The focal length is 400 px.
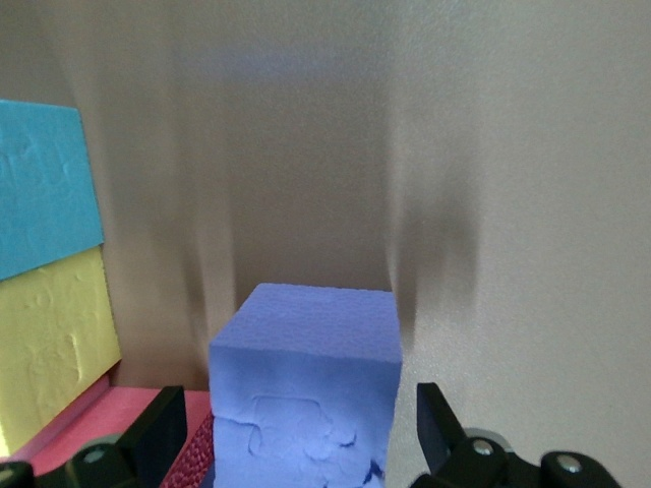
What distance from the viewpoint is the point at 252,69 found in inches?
6.13

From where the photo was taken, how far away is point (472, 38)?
14.5 cm

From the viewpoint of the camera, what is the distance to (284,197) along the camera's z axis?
16.7 cm

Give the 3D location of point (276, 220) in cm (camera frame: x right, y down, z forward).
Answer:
(-2.2, -1.1, 16.9)

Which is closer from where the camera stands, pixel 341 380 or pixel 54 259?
pixel 341 380

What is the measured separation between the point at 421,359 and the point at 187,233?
119 mm

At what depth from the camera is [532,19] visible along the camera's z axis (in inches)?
5.60

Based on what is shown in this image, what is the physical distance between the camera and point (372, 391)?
0.116 meters

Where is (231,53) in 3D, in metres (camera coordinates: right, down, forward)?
(-0.038, -0.076, 0.155)

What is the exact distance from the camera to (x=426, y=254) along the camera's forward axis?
16.6cm

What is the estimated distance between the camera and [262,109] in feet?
0.522

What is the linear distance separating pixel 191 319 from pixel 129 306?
3.1 cm

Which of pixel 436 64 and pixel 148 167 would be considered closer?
pixel 436 64

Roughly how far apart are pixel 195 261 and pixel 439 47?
0.134 metres

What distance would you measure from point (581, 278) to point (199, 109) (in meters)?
0.173

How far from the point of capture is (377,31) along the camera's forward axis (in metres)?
0.148

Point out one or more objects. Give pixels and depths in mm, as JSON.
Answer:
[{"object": "purple block", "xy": [306, 366], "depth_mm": 117}]

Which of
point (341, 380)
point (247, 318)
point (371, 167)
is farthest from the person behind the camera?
point (371, 167)
